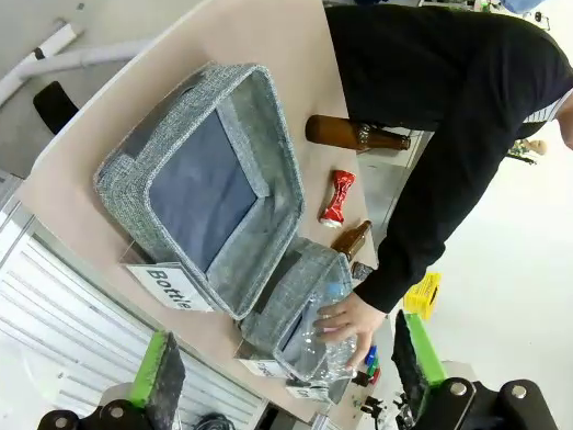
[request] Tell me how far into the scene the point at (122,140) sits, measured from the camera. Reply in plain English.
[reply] Relative to the camera, the point at (122,140) sits at a depth of 15.6 in.
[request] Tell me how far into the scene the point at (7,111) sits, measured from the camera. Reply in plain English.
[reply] Relative to the camera, the point at (7,111) sits at a depth of 36.6 in.
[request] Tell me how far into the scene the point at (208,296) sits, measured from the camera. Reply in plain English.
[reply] Relative to the camera, the point at (208,296) sits at a depth of 18.3 in.
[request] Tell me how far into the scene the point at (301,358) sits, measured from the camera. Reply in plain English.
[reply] Relative to the camera, the point at (301,358) sits at a depth of 33.9 in.
